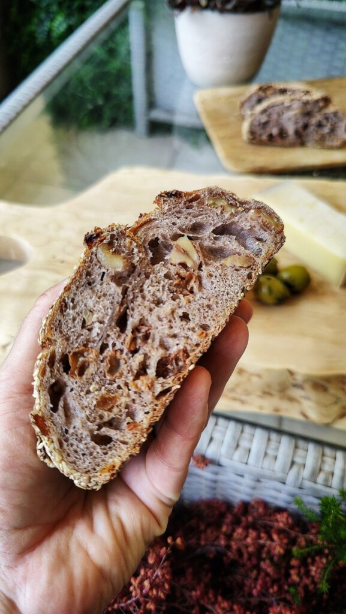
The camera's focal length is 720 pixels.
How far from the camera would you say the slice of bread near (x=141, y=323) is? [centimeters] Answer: roughly 29.5 cm
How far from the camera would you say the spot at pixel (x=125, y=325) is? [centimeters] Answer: roughly 29.8 cm
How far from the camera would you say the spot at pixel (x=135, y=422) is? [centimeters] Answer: roughly 30.2 cm
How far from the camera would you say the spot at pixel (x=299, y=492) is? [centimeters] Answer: roughly 39.1 cm
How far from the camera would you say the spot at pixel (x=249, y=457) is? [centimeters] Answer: roughly 38.4 cm
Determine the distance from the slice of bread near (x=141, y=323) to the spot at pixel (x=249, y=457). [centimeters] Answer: roughly 12.7 cm
